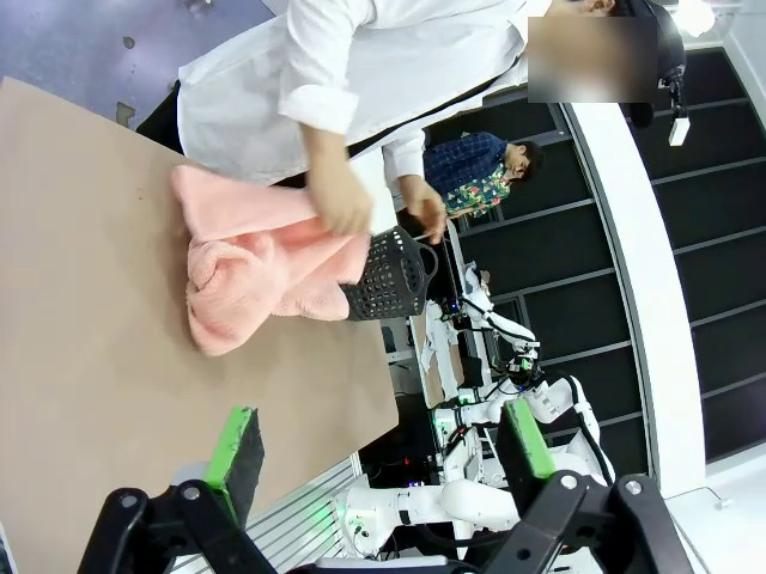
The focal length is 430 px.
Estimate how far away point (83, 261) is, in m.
0.433
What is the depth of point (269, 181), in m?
0.849
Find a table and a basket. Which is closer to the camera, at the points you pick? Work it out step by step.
Table: at (96, 299), depth ~ 44.5 cm
Basket: at (388, 276), depth ~ 101.6 cm
Compare the depths: 44.5 < 101.6
Closer to the camera: table
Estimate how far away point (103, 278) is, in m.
0.461
